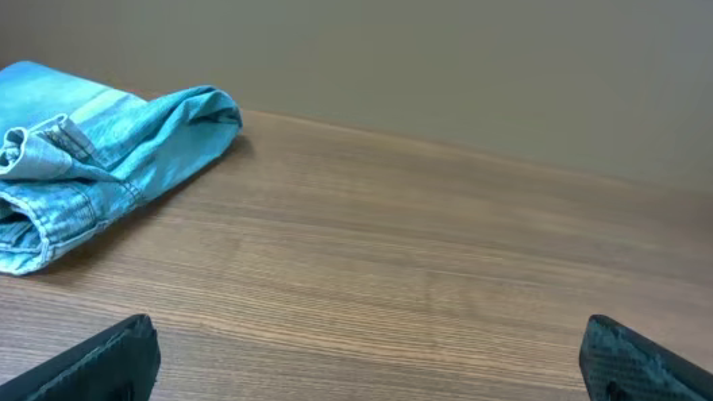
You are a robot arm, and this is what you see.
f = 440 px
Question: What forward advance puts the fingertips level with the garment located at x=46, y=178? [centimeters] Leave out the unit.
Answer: 19.8

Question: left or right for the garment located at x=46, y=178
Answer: left

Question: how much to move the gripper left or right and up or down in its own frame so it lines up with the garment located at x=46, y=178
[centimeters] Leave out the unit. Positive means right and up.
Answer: -22.5, -5.7

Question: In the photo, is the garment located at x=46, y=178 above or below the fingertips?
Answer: above

